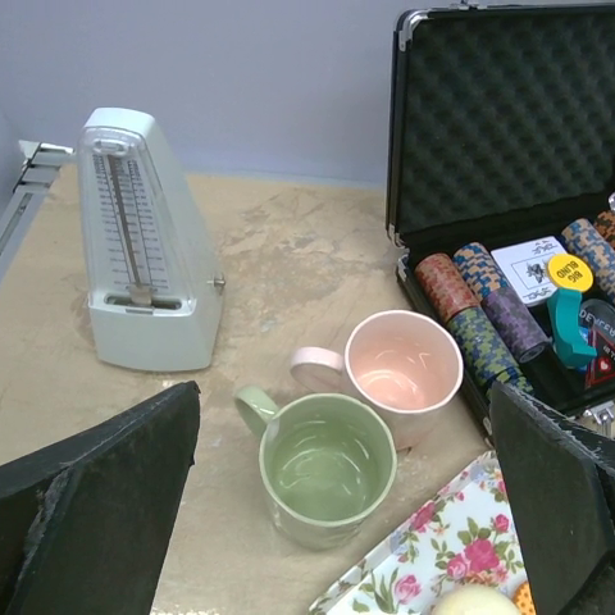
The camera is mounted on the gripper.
<question>Leave the rightmost of the two items and take the other. Which one gets taken, the pink cup or the white metronome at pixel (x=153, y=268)?</question>
<answer>the white metronome</answer>
<question>If paint floods the photo upward from the bottom, does the white metronome stay clear of it longer than the pink cup?</question>
<answer>yes</answer>
<question>Cutting away the image from the top down, is the pink cup gone before the white metronome?</question>
<answer>no</answer>
<question>If the image centre were the origin and the x-axis pointed right, would the pink cup's x value be positive or negative?</question>
<answer>positive</answer>
<question>With the camera held level facing south, which way from centre lies the white metronome, east or west?</question>
<answer>east</answer>
